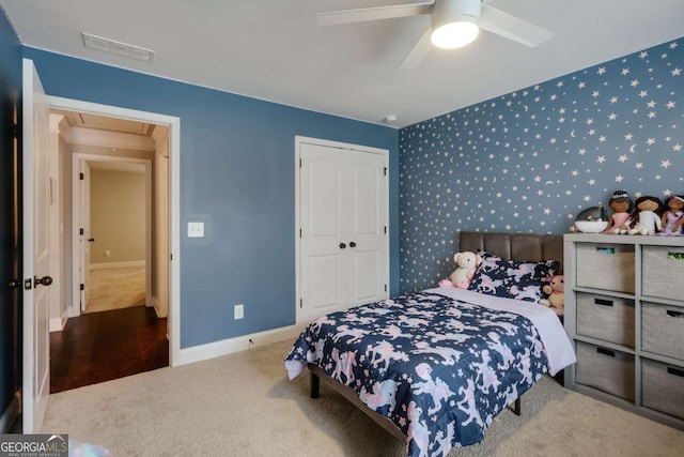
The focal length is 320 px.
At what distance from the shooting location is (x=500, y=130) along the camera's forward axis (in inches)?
122

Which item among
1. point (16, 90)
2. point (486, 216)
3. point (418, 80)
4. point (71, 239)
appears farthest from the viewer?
point (71, 239)

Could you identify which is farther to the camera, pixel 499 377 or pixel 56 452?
pixel 499 377

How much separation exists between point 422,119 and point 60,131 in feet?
13.8

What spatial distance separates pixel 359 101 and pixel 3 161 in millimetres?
2654

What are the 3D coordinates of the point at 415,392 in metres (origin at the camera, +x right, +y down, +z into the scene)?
(0.31, 0.70, 1.38)

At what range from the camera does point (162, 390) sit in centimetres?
234

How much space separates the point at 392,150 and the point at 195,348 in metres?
3.13

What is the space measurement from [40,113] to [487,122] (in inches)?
137

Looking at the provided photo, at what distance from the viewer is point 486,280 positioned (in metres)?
2.82

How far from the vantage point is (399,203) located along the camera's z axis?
13.9 ft

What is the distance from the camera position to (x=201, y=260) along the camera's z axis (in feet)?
9.40

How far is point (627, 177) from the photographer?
2342 mm

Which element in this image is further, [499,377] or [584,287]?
[584,287]

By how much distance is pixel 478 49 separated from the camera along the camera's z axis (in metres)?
2.23

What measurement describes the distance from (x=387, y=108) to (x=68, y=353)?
3.90m

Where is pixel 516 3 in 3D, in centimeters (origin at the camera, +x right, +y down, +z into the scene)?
(96, -123, 177)

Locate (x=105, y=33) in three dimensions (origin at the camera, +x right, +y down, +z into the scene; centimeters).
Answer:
(-150, -123, 205)

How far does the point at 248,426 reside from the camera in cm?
192

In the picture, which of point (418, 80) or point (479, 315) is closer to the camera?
point (479, 315)

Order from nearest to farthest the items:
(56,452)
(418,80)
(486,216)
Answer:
(56,452), (418,80), (486,216)

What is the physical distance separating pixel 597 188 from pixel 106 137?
17.7 ft

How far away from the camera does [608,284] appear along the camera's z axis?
7.14ft
